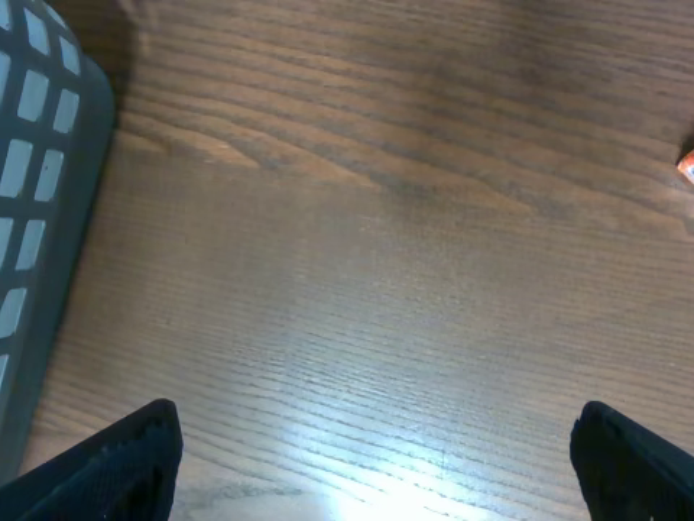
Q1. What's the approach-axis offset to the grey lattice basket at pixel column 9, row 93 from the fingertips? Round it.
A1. About 0.14 m.

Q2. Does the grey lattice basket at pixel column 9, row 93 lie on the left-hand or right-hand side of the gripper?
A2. I'm going with left.

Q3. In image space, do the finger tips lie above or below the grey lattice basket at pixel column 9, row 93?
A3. In the picture, the finger tips are below the grey lattice basket at pixel column 9, row 93.

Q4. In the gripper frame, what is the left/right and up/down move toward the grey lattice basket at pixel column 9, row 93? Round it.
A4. Move the gripper 0.16 m to the left and 0.05 m up.

